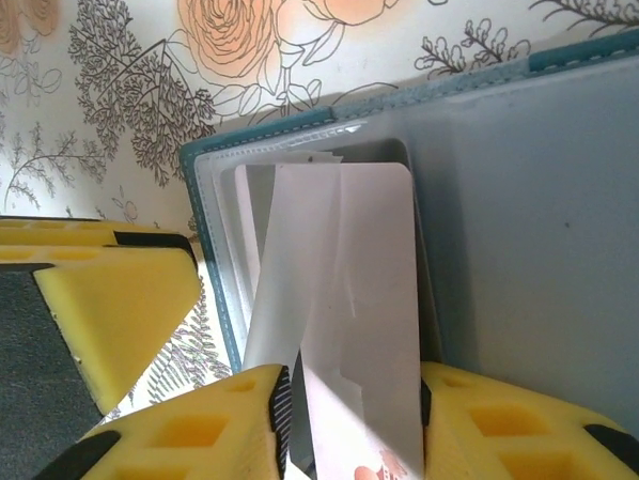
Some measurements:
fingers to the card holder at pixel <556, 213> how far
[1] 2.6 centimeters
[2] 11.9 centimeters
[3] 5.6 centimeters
3
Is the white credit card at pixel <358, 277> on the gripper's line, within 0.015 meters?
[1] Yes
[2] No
2
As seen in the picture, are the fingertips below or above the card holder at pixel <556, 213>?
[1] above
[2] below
2
